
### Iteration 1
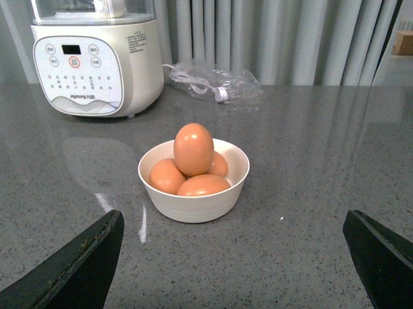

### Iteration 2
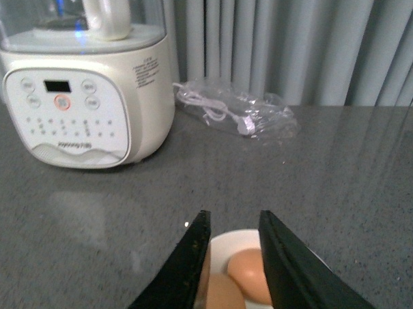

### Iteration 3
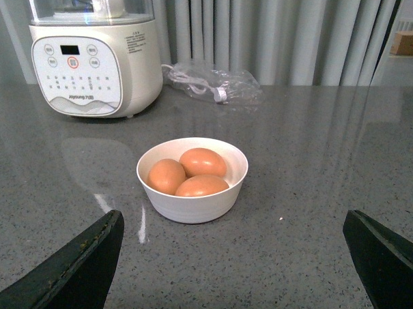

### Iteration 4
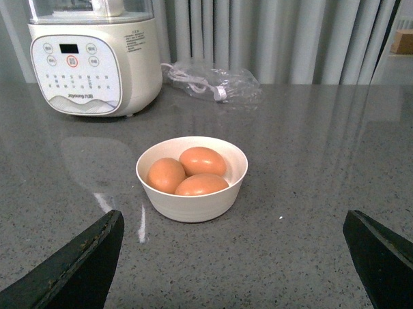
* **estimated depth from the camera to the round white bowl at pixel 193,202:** 9.8 inches.
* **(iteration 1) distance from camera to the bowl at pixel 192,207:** 10.0 inches.
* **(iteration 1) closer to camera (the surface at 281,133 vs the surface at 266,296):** The surface at 266,296.
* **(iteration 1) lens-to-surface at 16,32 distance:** 26.2 inches.
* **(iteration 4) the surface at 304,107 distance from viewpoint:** 22.5 inches.
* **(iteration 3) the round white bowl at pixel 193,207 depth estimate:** 10.0 inches.
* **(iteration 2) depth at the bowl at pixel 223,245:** 9.0 inches.
